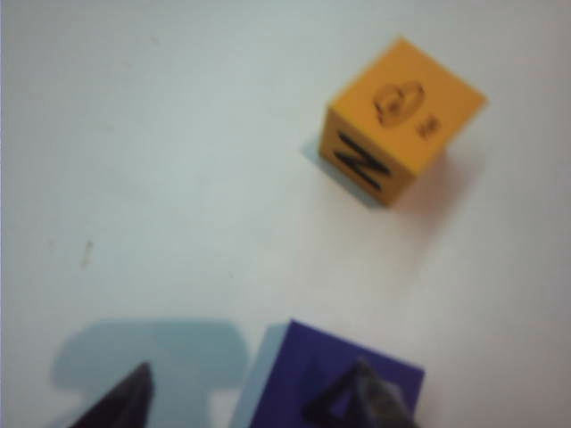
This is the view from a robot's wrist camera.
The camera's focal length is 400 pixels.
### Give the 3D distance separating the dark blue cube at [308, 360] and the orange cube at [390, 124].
Somewhere around 10.0 centimeters.

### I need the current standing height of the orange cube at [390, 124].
It stands 4.9 centimeters high.

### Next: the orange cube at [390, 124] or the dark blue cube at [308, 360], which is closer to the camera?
The dark blue cube.

